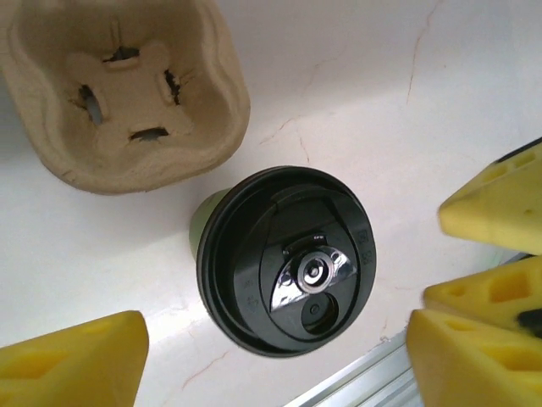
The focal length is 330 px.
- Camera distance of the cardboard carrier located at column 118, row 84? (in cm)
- 19.2 centimeters
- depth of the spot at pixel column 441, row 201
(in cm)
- 34.4 centimeters
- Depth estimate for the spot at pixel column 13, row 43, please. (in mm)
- 140 millimeters
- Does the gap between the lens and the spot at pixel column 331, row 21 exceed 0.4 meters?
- No
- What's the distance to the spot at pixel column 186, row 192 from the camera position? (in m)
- 0.238 meters
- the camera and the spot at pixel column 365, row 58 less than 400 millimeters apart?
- Yes
